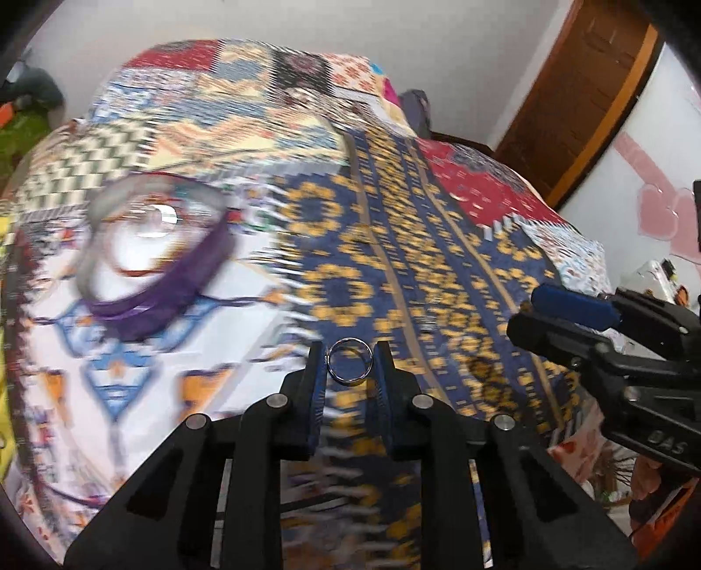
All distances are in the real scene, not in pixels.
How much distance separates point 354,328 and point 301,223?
8.5 centimetres

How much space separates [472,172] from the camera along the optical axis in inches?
9.28

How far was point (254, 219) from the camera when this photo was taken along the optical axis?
0.568 ft

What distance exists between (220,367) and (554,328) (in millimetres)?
152

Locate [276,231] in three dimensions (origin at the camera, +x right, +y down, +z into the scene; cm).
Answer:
(-5.1, -3.4, 17.5)

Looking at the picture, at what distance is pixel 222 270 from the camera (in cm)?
14.2

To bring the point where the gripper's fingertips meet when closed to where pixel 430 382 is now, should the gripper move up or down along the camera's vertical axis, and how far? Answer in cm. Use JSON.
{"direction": "down", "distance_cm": 2.1}

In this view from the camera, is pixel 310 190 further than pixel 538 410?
Yes

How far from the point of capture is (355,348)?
13.9 centimetres

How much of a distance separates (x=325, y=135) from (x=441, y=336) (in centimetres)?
18.5

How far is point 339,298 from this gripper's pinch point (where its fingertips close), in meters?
0.035

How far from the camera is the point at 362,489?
9.4cm

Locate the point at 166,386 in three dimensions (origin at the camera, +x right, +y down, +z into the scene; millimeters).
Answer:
(-85, 48, 95)

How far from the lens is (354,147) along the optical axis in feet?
0.693

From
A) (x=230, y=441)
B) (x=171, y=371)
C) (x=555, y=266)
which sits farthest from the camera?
(x=555, y=266)

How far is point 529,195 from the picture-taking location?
25.5cm

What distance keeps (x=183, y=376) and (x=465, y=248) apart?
19.8 cm

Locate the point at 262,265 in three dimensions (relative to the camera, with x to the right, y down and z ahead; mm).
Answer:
(-53, -10, 153)

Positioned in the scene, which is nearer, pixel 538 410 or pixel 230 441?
pixel 230 441

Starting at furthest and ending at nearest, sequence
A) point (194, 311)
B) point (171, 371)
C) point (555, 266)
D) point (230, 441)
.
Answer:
1. point (555, 266)
2. point (194, 311)
3. point (171, 371)
4. point (230, 441)

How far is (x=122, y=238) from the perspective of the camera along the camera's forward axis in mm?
107

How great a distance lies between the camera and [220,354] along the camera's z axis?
11.6 cm

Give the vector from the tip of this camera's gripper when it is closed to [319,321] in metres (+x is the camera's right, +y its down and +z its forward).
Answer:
(-0.017, -0.014, 0.010)

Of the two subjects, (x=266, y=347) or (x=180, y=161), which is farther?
(x=180, y=161)

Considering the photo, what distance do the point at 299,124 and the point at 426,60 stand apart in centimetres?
155.1

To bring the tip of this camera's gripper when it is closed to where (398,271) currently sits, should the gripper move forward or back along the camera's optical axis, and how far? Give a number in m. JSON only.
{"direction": "forward", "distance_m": 0.053}

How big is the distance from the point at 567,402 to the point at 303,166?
9.62 inches
